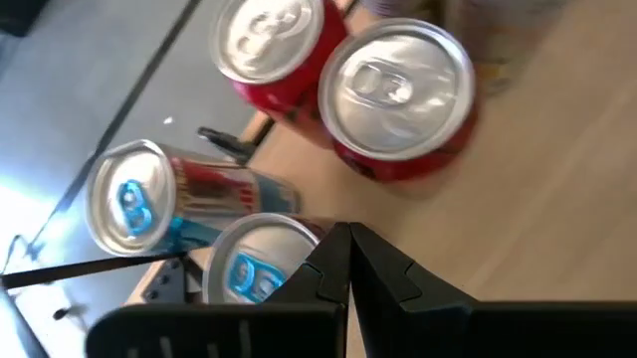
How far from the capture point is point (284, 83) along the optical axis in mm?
137

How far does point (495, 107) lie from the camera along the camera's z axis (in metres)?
0.22

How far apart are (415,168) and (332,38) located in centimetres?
6.6

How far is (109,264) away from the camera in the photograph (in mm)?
215

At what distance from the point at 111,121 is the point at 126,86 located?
199 millimetres

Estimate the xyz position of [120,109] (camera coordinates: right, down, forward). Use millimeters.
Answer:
(-1019, -368, 1632)

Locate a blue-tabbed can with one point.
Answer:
[255, 264]

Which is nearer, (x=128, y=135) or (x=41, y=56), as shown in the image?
(x=128, y=135)

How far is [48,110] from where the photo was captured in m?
1.85

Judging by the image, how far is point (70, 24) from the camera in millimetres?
1870

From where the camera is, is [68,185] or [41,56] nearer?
[68,185]

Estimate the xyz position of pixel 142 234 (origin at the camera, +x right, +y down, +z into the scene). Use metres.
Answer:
(-0.074, 0.022, 0.134)

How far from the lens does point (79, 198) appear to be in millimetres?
1667

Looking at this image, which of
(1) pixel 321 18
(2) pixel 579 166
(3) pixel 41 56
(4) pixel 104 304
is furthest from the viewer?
(3) pixel 41 56

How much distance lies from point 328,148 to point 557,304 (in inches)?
8.13

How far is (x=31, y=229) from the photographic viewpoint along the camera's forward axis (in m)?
1.78

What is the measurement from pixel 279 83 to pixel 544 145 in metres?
0.17

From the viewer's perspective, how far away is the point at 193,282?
12.22 inches
